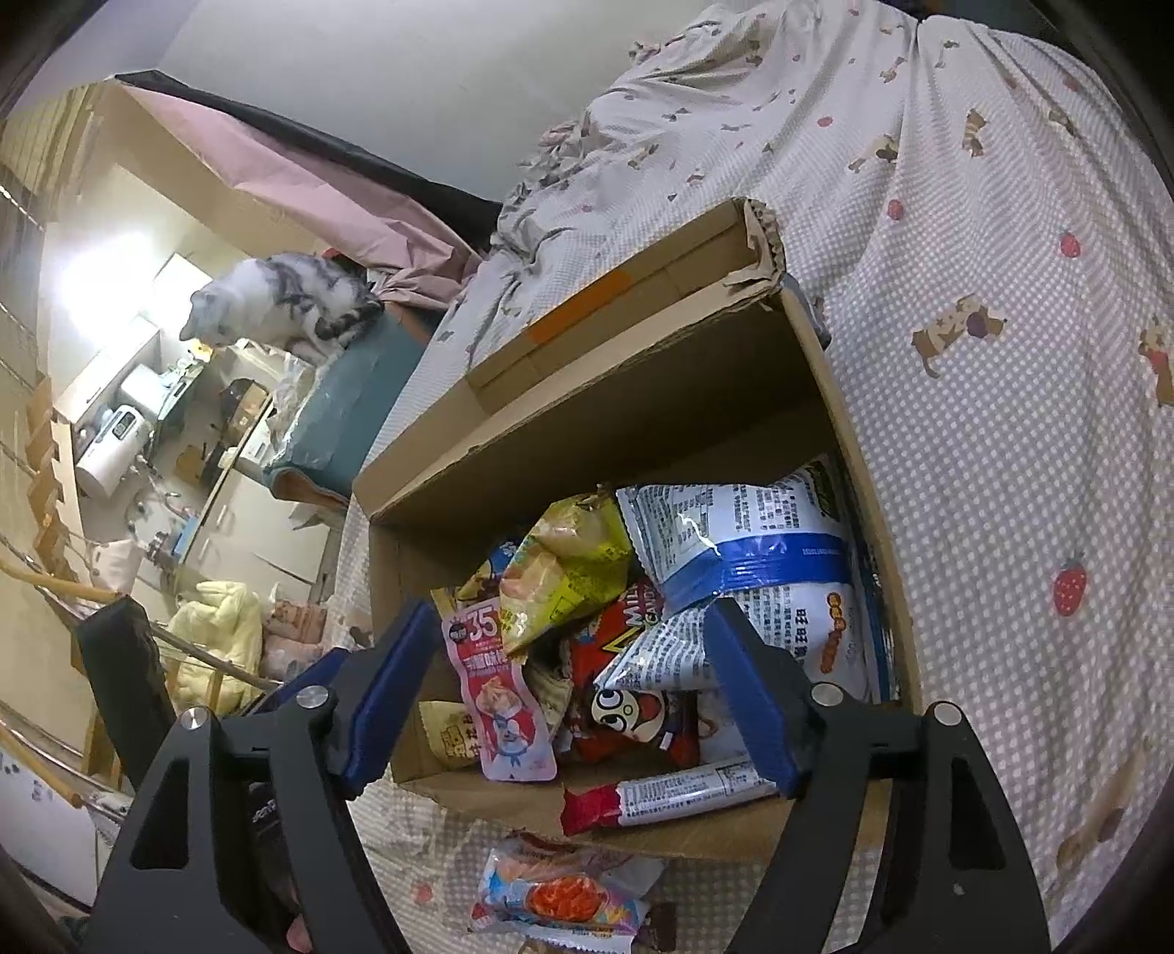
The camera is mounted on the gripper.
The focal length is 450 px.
<question>Report the vector from the camera to the packet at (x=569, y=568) as three numbers in meters, with axes x forward, y left, z up.</question>
<answer>(0.208, 0.000, -0.038)</answer>
